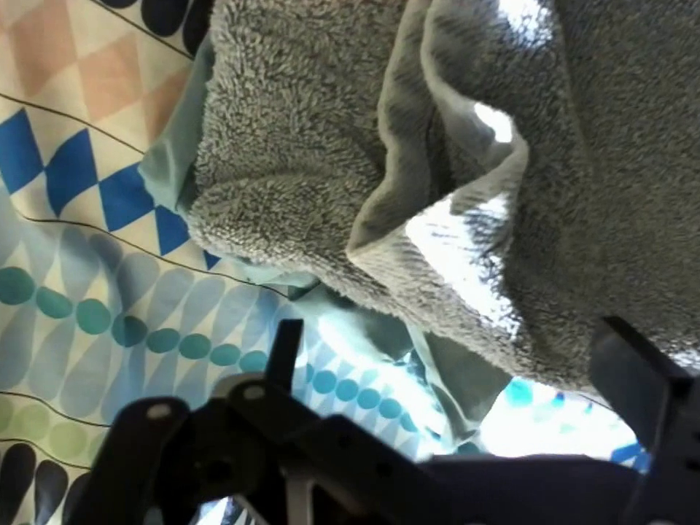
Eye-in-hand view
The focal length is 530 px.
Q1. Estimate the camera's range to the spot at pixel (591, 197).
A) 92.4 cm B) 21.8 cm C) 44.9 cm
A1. B

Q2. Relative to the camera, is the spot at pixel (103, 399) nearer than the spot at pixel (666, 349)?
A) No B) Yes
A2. A

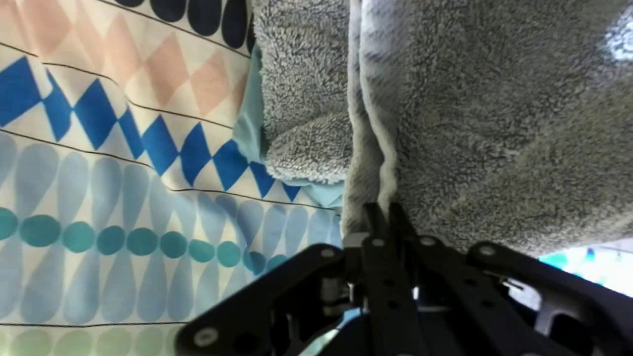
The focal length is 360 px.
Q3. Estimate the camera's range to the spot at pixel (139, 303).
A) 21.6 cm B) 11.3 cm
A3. A

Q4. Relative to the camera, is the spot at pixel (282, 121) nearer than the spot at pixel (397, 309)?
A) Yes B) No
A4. B

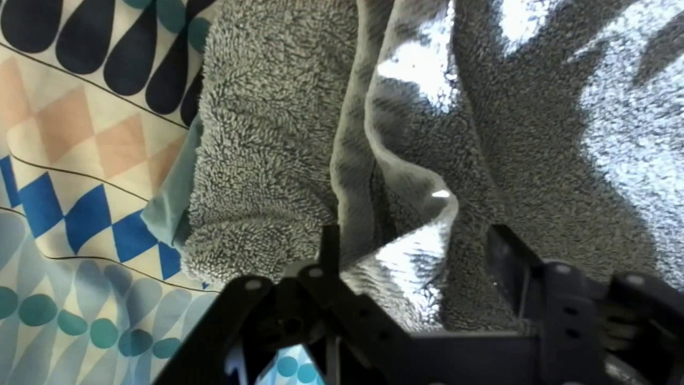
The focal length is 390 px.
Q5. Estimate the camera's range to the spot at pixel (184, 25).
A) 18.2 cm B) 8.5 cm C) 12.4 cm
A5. A

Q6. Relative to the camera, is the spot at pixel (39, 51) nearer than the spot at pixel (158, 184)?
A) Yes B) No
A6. A

